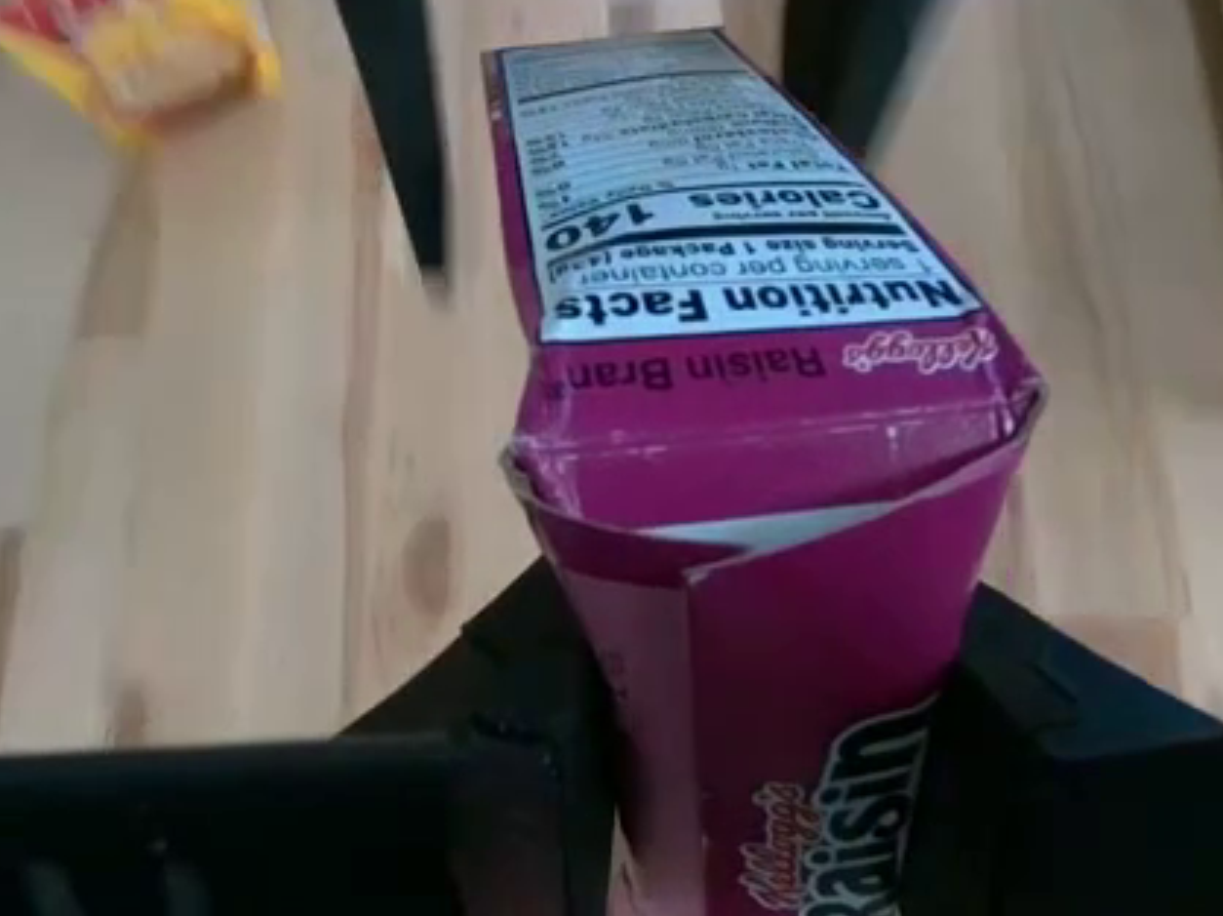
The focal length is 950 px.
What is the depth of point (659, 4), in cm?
37.1
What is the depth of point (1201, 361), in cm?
30.5
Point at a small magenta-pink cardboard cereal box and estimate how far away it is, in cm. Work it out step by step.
Position in the image: (785, 390)
Endpoints: (517, 487), (1016, 461)
Size in pixels = sqrt((1016 - 517)**2 + (487 - 461)**2) = 500 px
Physical size ~ 3.3 cm
Distance from the camera = focal length * physical size / size in pixels = 950 * 3.3 / 500 = 6.3 cm
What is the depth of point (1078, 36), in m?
0.34
